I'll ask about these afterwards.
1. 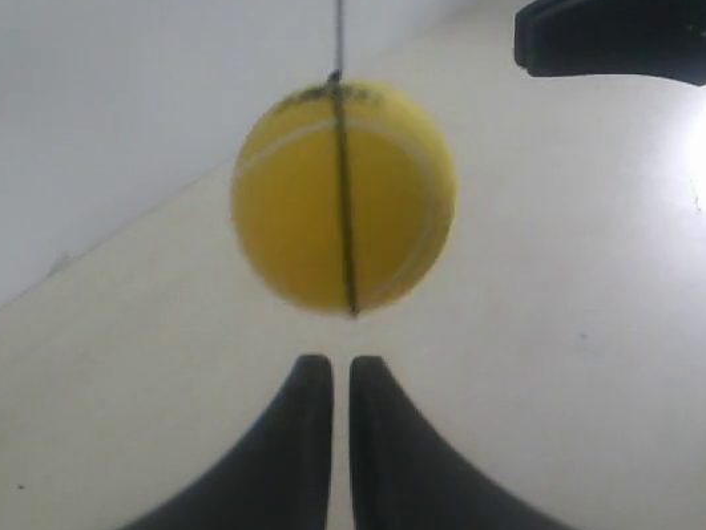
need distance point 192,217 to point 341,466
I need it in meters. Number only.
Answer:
0.478
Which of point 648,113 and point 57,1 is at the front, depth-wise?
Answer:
point 57,1
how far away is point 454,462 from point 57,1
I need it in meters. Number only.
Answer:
0.450
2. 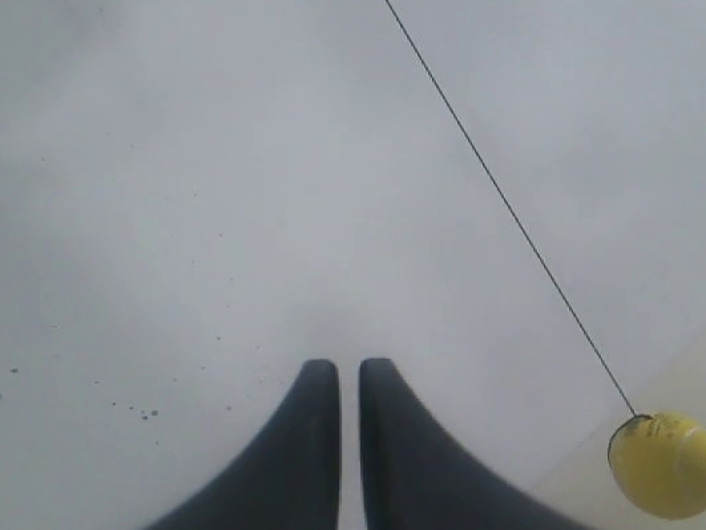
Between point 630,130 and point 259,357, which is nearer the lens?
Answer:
point 259,357
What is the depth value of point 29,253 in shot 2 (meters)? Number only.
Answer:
0.569
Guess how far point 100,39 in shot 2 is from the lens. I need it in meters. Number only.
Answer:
0.575
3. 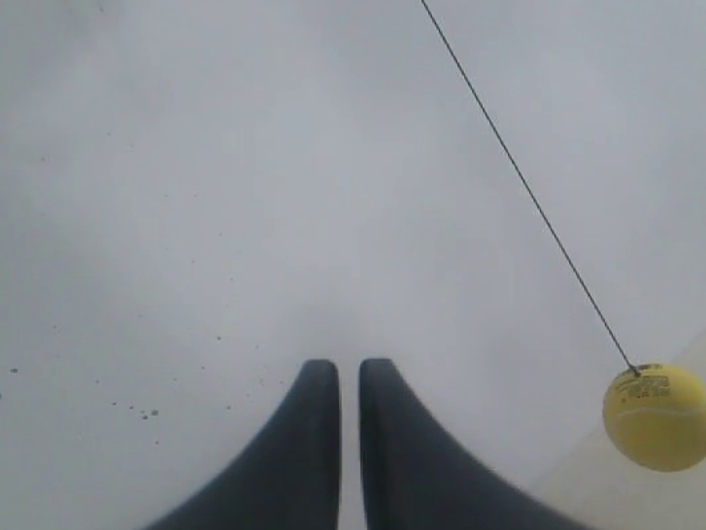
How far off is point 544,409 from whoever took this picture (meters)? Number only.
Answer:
0.762
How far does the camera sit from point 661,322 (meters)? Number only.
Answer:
0.817
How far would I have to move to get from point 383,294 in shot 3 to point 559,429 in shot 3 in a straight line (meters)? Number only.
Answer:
0.275
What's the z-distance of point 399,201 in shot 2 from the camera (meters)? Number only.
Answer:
0.675
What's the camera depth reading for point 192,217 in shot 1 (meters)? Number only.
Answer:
0.552
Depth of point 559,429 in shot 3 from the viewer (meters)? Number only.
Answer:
0.770
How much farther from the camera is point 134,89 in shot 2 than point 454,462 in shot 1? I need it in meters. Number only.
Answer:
0.510
